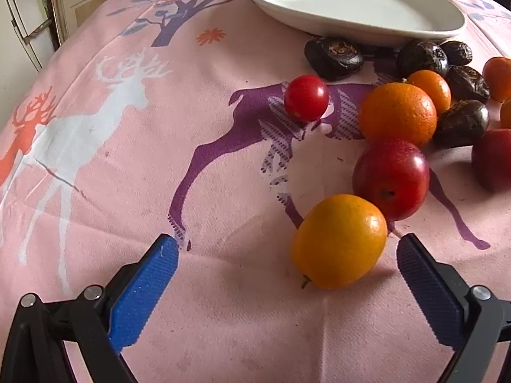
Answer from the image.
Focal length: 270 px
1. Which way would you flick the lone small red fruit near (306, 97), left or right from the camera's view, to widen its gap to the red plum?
left
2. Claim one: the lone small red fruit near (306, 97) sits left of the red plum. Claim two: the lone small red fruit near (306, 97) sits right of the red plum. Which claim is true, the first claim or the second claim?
the first claim
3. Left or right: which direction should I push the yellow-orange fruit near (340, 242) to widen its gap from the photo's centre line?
right
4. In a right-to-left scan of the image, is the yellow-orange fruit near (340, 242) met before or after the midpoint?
before
